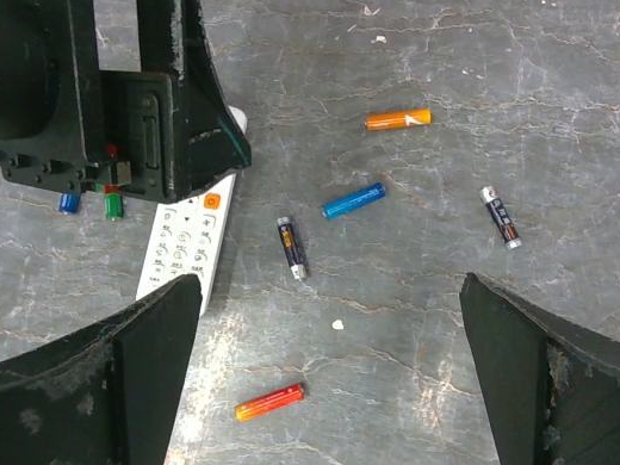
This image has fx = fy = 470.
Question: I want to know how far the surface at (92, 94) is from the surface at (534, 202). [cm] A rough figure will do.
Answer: around 26 cm

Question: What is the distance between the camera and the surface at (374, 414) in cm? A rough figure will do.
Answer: around 29 cm

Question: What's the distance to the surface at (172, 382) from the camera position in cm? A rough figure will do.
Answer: around 13 cm

